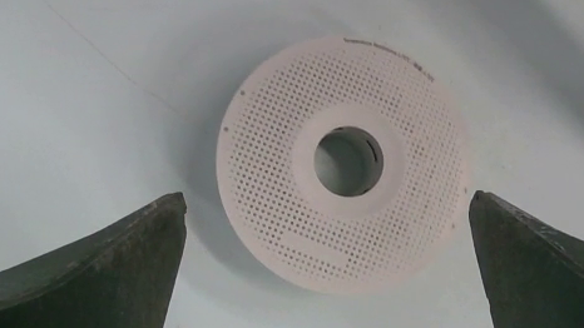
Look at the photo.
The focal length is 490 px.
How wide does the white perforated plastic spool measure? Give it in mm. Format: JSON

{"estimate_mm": 195}

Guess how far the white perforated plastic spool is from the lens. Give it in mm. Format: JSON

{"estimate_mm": 365}

